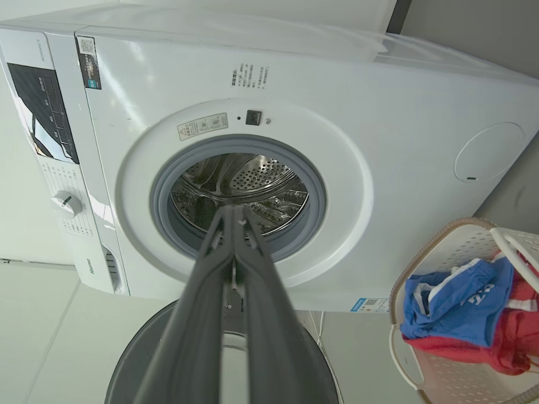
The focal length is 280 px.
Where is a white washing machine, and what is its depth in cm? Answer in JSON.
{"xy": [198, 110], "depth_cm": 41.3}
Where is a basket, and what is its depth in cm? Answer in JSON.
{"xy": [450, 382], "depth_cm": 46.4}
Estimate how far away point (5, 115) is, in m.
1.025
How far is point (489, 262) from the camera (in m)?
0.471
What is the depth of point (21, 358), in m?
1.196
